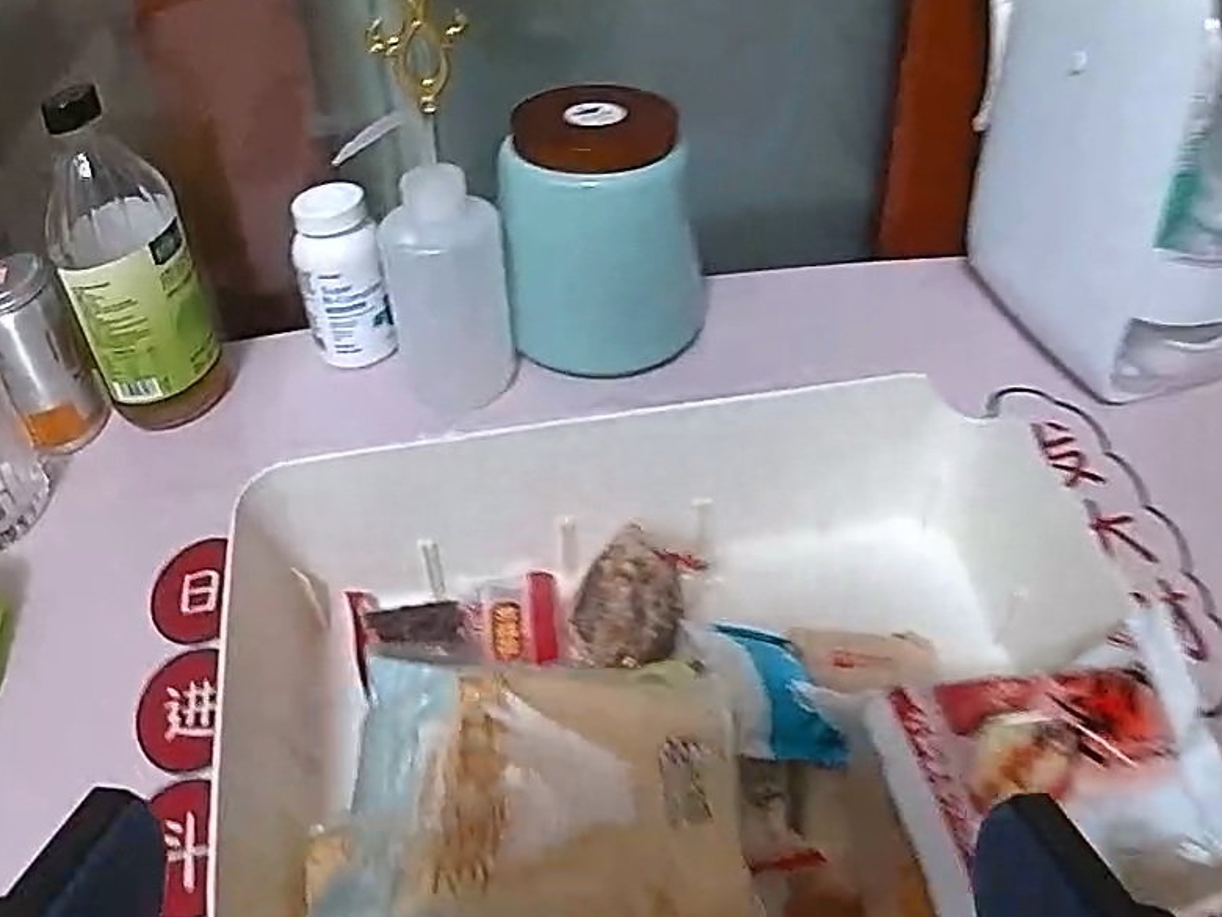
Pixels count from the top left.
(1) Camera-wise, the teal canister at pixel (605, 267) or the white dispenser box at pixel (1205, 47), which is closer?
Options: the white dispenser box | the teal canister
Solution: the white dispenser box
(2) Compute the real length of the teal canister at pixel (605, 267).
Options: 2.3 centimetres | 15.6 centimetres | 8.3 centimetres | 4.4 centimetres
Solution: 15.6 centimetres
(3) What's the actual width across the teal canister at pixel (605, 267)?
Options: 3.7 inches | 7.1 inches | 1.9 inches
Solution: 3.7 inches
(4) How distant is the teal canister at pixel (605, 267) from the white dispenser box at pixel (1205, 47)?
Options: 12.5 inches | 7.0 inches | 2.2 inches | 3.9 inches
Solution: 12.5 inches
